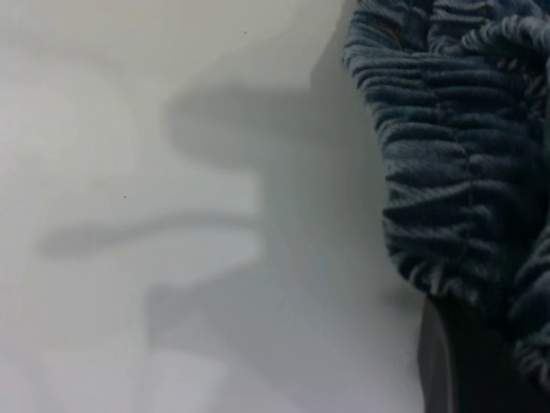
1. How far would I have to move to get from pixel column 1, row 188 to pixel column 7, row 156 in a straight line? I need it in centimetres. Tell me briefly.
Between pixel column 1, row 188 and pixel column 7, row 156, the distance is 1.1 cm.
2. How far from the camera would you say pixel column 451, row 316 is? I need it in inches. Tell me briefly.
Pixel column 451, row 316 lies at roughly 4.5 in from the camera.
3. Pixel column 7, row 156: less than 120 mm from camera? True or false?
False
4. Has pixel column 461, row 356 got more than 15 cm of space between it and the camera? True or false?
False
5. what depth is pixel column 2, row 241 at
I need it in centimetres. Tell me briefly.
The distance between the lens and pixel column 2, row 241 is 17.3 cm.
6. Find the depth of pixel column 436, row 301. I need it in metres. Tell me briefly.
In camera coordinates, pixel column 436, row 301 has a depth of 0.122 m.
